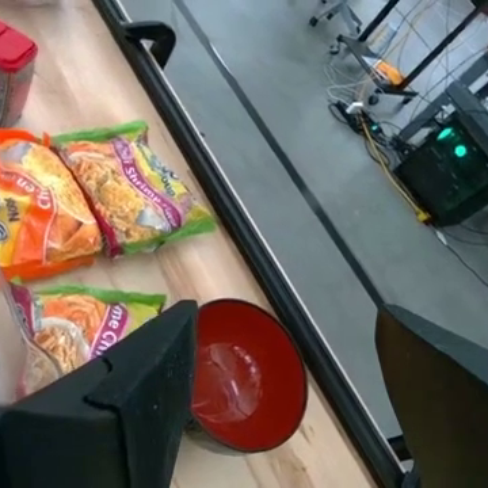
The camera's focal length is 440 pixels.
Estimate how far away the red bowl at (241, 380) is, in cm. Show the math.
Real span ≈ 11.1 cm
Edge pixels: (245, 452), (256, 306)
Span in pixels = √((256 - 245)² + (452 - 306)²) = 146 px
Depth = focal length · real span / span in pixels = 440 · 11.1 / 146 = 33.5 cm
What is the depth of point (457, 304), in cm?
240.7
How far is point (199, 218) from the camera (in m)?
0.433
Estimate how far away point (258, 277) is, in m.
0.476
